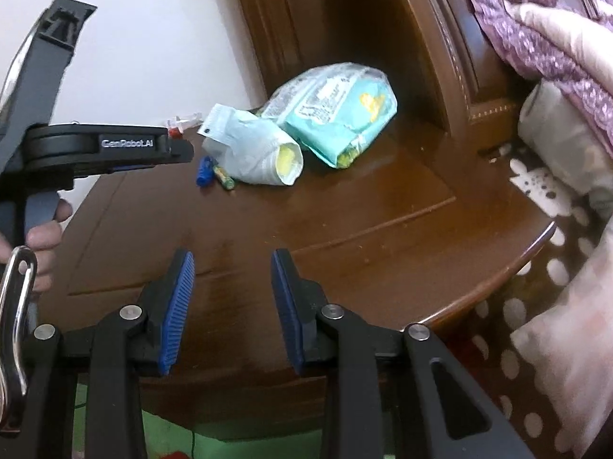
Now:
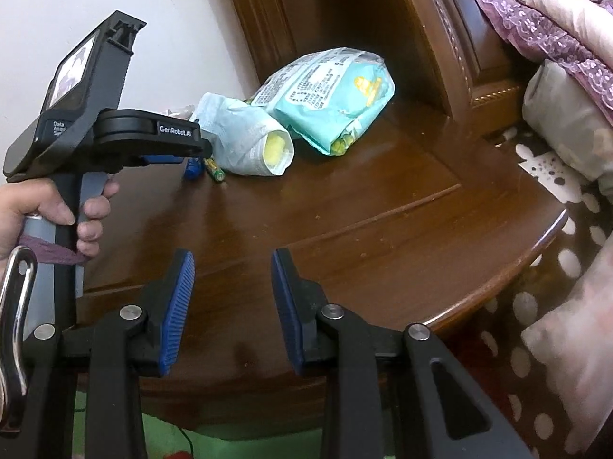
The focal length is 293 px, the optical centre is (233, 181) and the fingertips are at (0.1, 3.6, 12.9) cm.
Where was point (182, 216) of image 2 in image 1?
[191, 221]
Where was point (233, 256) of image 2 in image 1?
[240, 260]
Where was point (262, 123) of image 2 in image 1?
[275, 136]
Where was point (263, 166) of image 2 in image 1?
[275, 175]
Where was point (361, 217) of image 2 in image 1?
[363, 226]
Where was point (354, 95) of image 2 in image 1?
[359, 110]
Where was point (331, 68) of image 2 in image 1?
[338, 83]
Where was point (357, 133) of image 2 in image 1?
[361, 147]
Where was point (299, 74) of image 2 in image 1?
[308, 89]
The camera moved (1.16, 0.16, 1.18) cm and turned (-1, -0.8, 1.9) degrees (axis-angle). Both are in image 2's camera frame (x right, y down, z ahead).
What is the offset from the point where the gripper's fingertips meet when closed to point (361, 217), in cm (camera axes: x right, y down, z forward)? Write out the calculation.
Same point in image 1: (363, 226)
Lens distortion: small
With the camera's turn undone = (363, 226) rotated by (1, 0.8, -1.9) degrees = (369, 217)
Shift in x = 369 − 361 = 8 px, too small to triangulate
Estimated depth ≈ 17.1 cm
Right of the camera ≈ 8.0 cm
Down from the camera ≈ 2.3 cm
From the fingertips = (right, down, depth) − fingertips = (8.0, 2.3, 17.1) − (0.1, 3.6, 12.9) = (7.9, -1.3, 4.2) cm
Between the fingers? no
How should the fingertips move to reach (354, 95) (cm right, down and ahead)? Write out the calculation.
Same point in image 1: (359, 110)
Lens distortion: too large to triangulate
Estimated depth ≈ 24.8 cm
Right of the camera ≈ 11.2 cm
Down from the camera ≈ -8.0 cm
From the fingertips = (right, down, depth) − fingertips = (11.2, -8.0, 24.8) − (0.1, 3.6, 12.9) = (11.1, -11.6, 11.9) cm
Between the fingers? no
